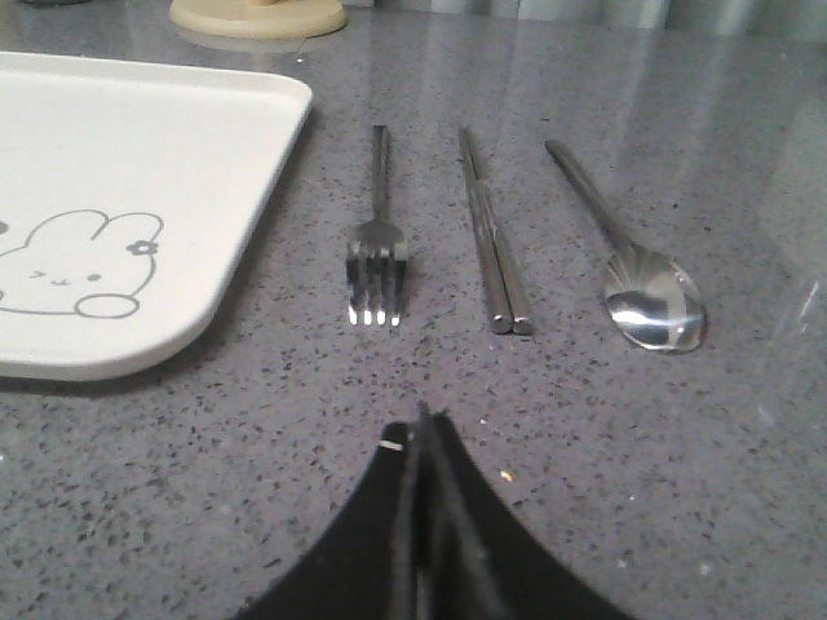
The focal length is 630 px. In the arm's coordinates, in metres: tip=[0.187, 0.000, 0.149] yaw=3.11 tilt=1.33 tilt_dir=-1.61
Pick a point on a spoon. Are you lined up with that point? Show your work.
Spoon: pixel (633, 260)
Spot straight below the gripper: (420, 606)
Gap right in the image ≈ 0.089 m
Gap up in the image ≈ 0.148 m
Image right, in the arm's axes = (cos(yaw), sin(yaw)) = (cos(3.11), sin(3.11)) = (-1.000, 0.032)
Image up, in the arm's axes = (-sin(yaw), cos(yaw)) = (-0.032, -1.000)
Move = gap right * image right + gap up * image up = 0.089 * (-1.000, 0.032) + 0.148 * (-0.032, -1.000) = (-0.094, -0.145) m
Goal = tip + move = (0.187, 0.000) + (-0.094, -0.145) = (0.093, -0.145) m
Length of the move = sqrt((-0.094)^2 + (-0.145)^2) = 0.173 m
Lined up (within 0.02 m)? 0.173 >= 0.02, so no
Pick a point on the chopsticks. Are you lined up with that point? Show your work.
Chopsticks: pixel (494, 244)
Spot straight below the gripper: (420, 606)
Gap right in the image ≈ 0.032 m
Gap up in the image ≈ 0.152 m
Image right, in the arm's axes = (cos(yaw), sin(yaw)) = (cos(3.11), sin(3.11)) = (-1.000, 0.032)
Image up, in the arm's axes = (-sin(yaw), cos(yaw)) = (-0.032, -1.000)
Move = gap right * image right + gap up * image up = 0.032 * (-1.000, 0.032) + 0.152 * (-0.032, -1.000) = (-0.037, -0.151) m
Goal = tip + move = (0.187, 0.000) + (-0.037, -0.151) = (0.150, -0.151) m
Length of the move = sqrt((-0.037)^2 + (-0.151)^2) = 0.155 m
Lined up (within 0.02 m)? 0.155 >= 0.02, so no
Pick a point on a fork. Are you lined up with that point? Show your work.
Fork: pixel (376, 251)
Spot straight below the gripper: (420, 606)
Gap right in the image ≈ -0.015 m
Gap up in the image ≈ 0.131 m
Image right, in the arm's axes = (cos(yaw), sin(yaw)) = (cos(3.11), sin(3.11)) = (-1.000, 0.032)
Image up, in the arm's axes = (-sin(yaw), cos(yaw)) = (-0.032, -1.000)
Move = gap right * image right + gap up * image up = -0.015 * (-1.000, 0.032) + 0.131 * (-0.032, -1.000) = (0.011, -0.131) m
Goal = tip + move = (0.187, 0.000) + (0.011, -0.131) = (0.198, -0.131) m
Length of the move = sqrt(0.011^2 + (-0.131)^2) = 0.131 m
Lined up (within 0.02 m)? 0.131 >= 0.02, so no
